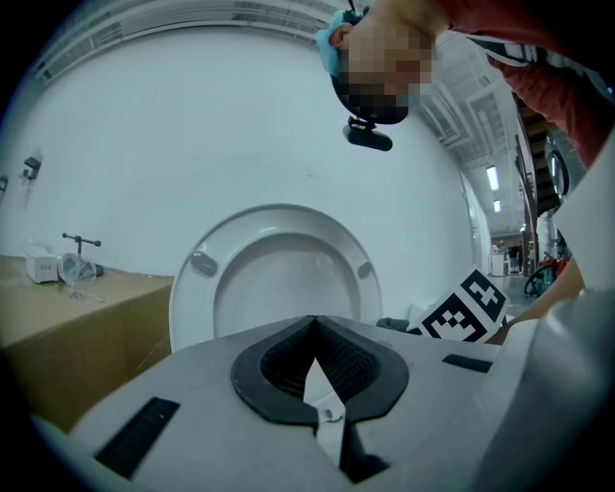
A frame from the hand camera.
Between the surface at (356, 265) and the surface at (206, 290), the one that lies farther from the camera is the surface at (356, 265).
Between the surface at (200, 167) and the surface at (405, 178), the one that lies farther from the camera is the surface at (405, 178).
Between the surface at (211, 149) and the surface at (342, 246), the one that lies farther from the camera is the surface at (211, 149).
